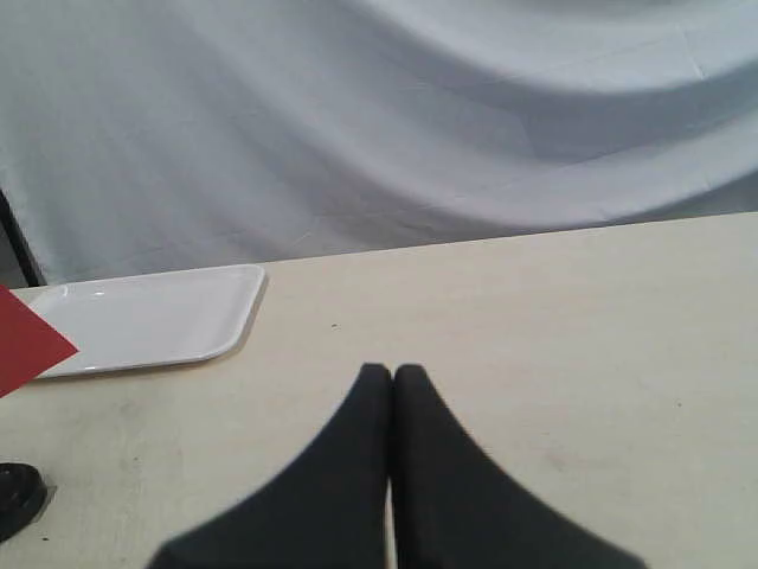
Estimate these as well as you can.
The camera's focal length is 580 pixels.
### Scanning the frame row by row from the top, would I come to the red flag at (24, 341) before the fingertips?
Yes.

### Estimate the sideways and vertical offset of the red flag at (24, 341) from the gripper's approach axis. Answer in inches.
Shift 8.5 inches to the left and 3.9 inches down.

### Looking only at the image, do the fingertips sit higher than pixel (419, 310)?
No.

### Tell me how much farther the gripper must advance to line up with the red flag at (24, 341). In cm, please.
Around 22.3 centimetres to go.

